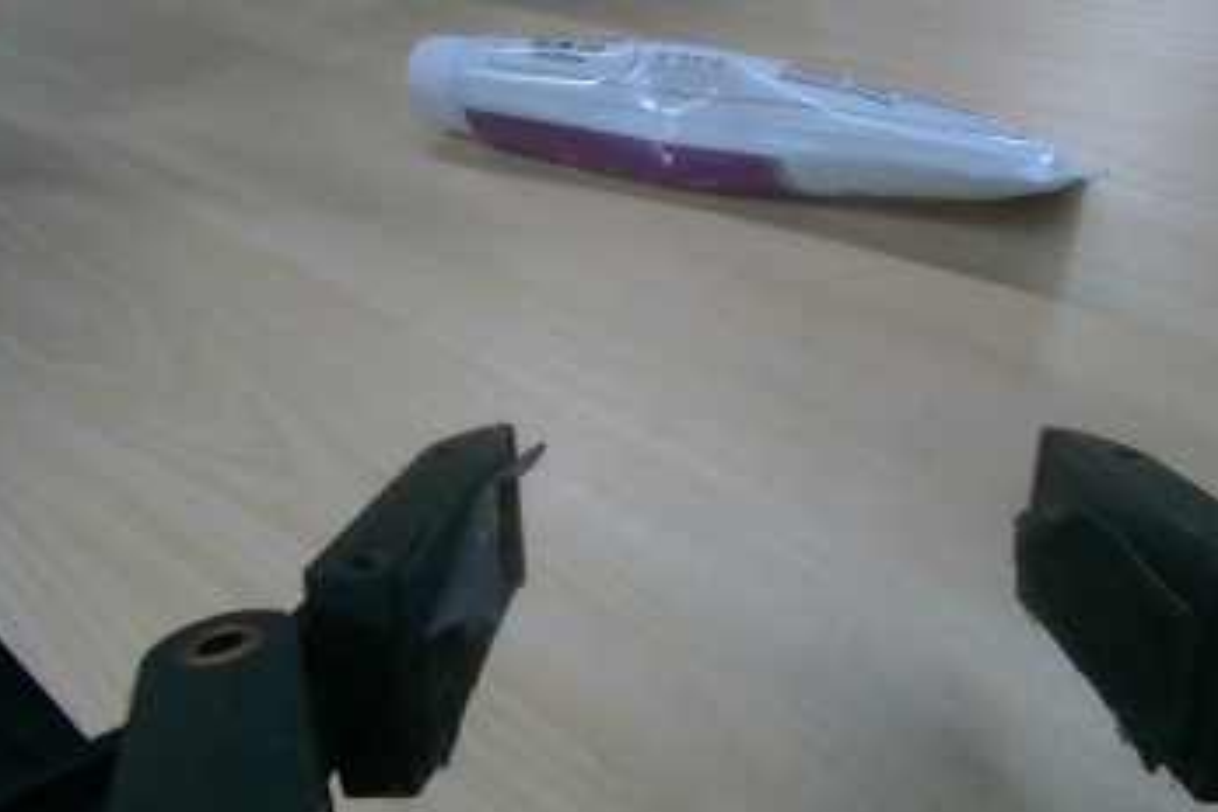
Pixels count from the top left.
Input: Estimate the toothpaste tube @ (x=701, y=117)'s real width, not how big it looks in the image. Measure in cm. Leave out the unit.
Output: 3.3
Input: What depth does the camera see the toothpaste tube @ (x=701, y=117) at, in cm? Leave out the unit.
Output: 20.1
